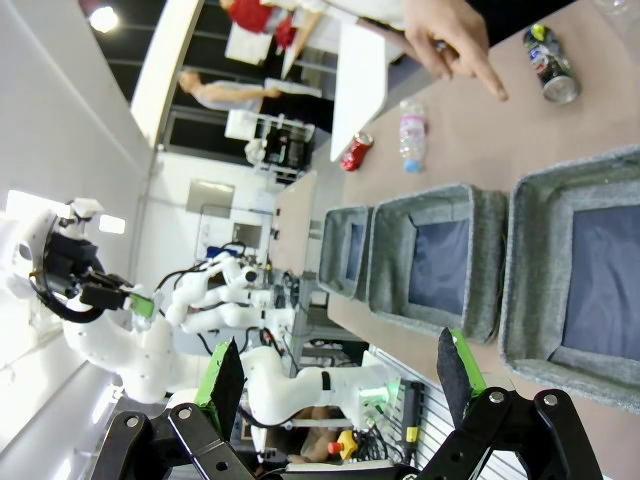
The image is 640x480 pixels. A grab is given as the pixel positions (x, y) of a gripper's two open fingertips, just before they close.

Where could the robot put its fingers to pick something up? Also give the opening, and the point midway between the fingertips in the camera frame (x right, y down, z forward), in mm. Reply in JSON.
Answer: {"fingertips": [[535, 76], [571, 51]], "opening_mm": 74, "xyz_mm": [321, -252, 381]}

